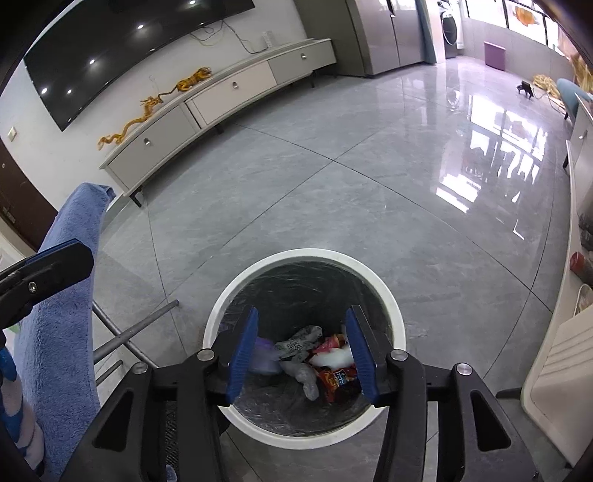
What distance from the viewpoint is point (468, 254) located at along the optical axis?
47.6 cm

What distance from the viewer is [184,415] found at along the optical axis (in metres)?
0.047

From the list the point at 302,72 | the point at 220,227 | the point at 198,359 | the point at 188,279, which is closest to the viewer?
the point at 198,359

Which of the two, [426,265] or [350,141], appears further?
[350,141]

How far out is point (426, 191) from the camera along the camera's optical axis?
2.020 ft

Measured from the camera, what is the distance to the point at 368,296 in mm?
262

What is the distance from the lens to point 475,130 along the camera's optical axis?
0.720 meters

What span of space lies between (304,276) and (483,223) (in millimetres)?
559

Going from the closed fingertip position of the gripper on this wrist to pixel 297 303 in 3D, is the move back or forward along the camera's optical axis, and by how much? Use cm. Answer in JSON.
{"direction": "forward", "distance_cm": 25.7}

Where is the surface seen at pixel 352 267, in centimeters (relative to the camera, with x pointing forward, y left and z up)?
(26.6, -5.9, -1.7)

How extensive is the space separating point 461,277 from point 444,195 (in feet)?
0.911

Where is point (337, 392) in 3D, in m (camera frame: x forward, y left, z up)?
(0.331, -0.060, -0.235)

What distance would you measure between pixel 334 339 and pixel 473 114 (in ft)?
4.284

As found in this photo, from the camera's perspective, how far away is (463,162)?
63.8 cm

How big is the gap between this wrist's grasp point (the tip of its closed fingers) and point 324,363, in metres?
0.258

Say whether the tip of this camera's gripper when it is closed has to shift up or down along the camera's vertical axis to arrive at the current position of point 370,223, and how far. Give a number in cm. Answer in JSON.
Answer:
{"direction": "up", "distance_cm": 11.8}

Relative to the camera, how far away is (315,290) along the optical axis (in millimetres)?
356

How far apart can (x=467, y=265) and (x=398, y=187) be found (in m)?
0.323

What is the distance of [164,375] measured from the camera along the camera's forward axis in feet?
0.220

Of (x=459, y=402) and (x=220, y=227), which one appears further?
(x=220, y=227)

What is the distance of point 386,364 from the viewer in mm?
75

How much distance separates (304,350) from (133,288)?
835mm

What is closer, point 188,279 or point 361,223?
point 361,223

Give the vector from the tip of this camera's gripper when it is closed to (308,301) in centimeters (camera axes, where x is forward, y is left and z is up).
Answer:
(25.7, -1.0, -4.7)

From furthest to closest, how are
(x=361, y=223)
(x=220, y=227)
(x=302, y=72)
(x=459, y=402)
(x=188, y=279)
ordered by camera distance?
(x=302, y=72), (x=220, y=227), (x=188, y=279), (x=361, y=223), (x=459, y=402)

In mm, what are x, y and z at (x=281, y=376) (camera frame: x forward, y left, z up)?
(366, 37, -221)

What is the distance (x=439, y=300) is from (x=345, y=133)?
798mm
